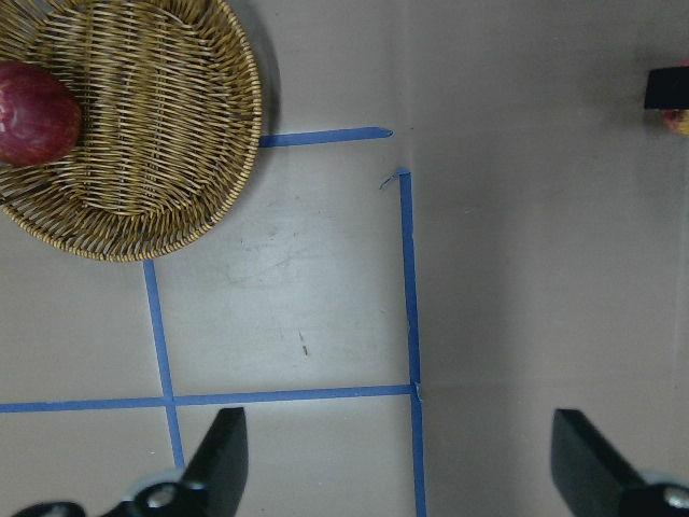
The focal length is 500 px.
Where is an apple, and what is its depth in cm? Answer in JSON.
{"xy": [39, 110], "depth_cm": 36.3}
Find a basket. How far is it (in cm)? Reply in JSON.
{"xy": [162, 72], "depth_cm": 41.0}
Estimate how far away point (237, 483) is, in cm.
13.8
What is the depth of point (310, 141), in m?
0.423
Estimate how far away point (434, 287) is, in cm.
44.4
